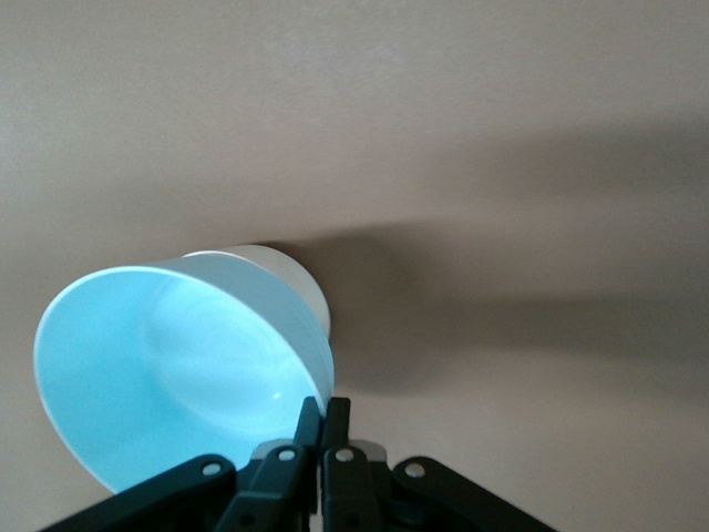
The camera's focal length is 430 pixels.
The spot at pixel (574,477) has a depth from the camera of 27.7 centimeters.
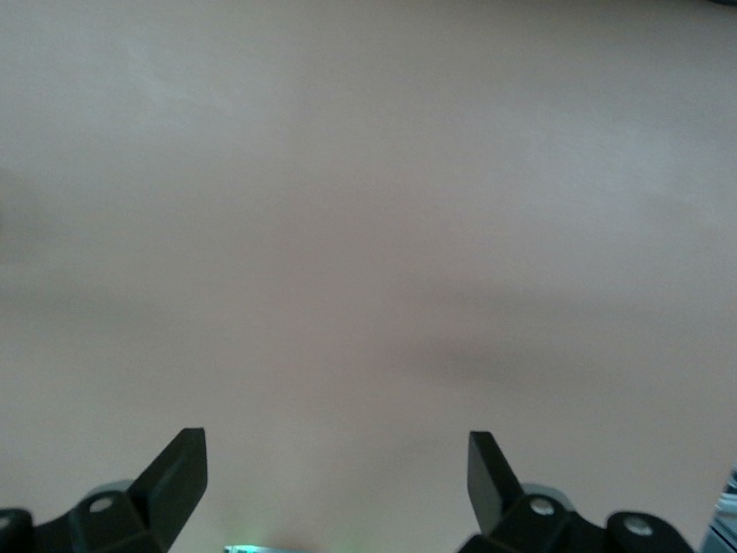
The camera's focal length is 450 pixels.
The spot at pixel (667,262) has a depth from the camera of 61.4 centimeters.
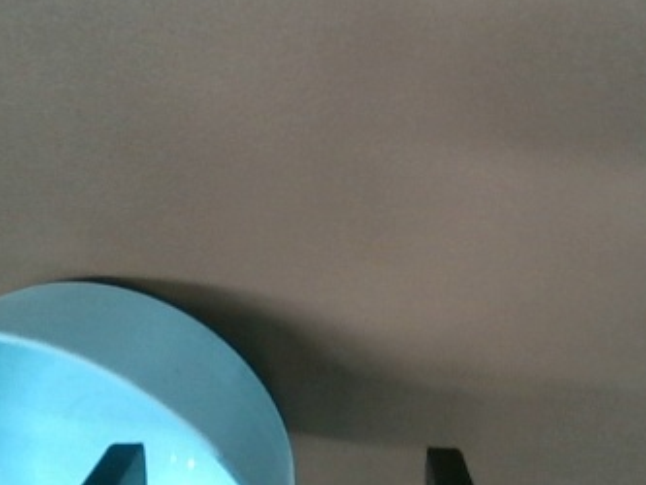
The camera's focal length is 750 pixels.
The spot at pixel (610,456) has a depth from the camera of 17.8 centimeters.
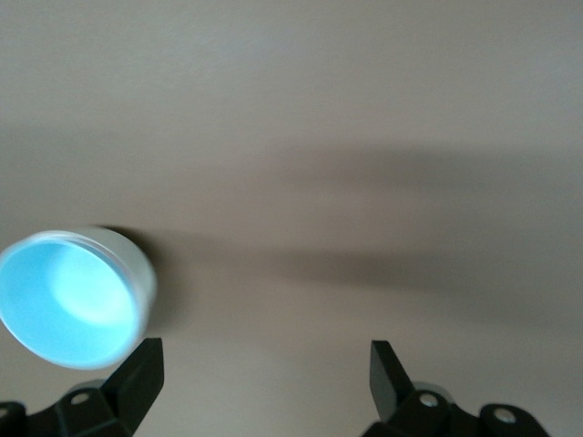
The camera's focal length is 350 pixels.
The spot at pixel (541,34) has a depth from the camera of 25.3 centimeters.
